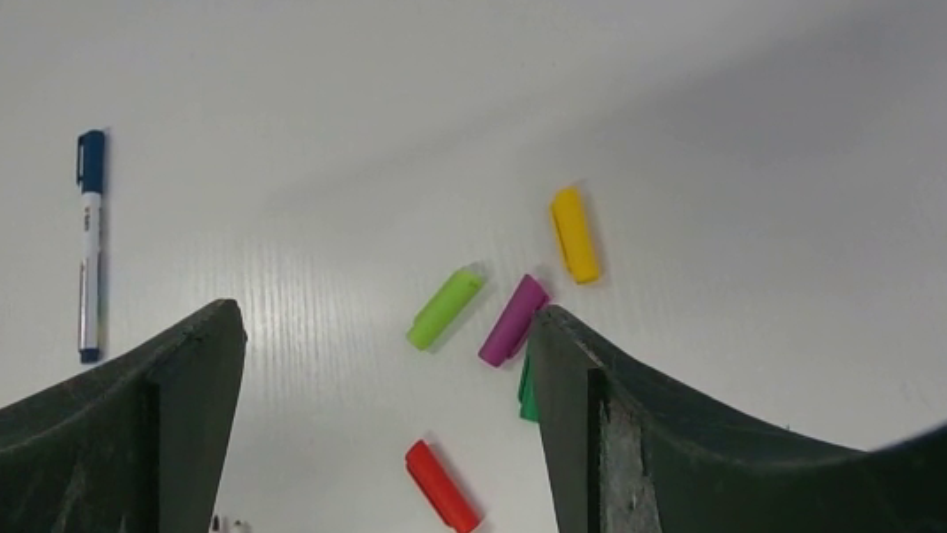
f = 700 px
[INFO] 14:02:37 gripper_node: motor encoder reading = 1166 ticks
(1) 0.2 metres forward along the gripper axis — would that still leave it short of the loose pen caps at <446, 307>?
Solution: No.
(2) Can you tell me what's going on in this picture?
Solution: Two dark gripper fingers reach over a pale surface scattered with colourful pen caps, with a capped marker lying off to the left.
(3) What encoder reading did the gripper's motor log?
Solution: 1166 ticks
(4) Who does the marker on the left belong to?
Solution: The photo can't tell me who owns it.
(5) How much lateral travel brings the tool tip in line with the blue-capped pen at <89, 243>?
Solution: Left: 0.183 metres.
